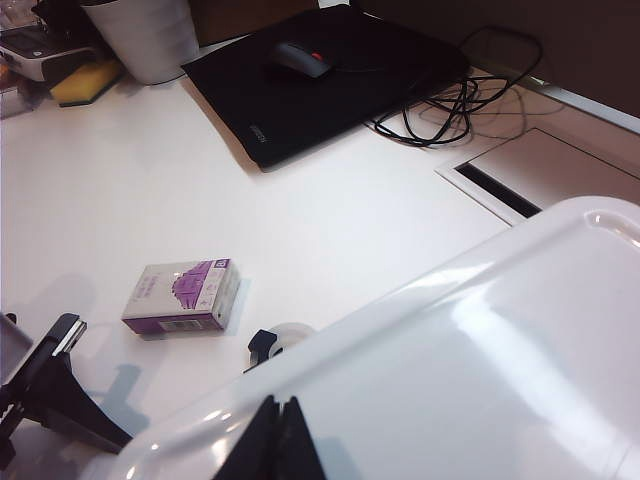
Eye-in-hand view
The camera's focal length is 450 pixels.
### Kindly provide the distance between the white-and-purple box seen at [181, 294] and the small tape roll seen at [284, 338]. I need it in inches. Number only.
3.6

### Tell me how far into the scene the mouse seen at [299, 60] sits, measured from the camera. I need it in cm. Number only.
57.7

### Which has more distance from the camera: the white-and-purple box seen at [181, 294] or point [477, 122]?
point [477, 122]

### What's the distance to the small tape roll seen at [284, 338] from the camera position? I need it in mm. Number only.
316

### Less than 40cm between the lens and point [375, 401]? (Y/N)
Y.

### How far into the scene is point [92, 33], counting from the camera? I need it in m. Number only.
0.815

